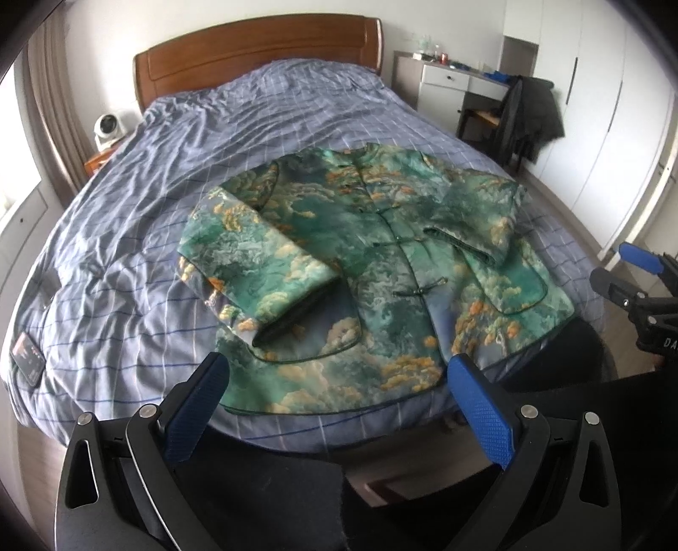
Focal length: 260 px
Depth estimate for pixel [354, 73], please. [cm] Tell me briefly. I'd estimate 121.9 centimeters.
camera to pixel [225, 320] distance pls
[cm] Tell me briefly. Depth: 29.0 centimeters.
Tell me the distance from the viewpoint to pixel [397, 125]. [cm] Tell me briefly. 85.4 centimeters, roughly.
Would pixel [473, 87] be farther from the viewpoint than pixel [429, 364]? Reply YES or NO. YES
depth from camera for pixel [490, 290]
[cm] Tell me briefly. Roughly 34.4 centimeters from the viewpoint.
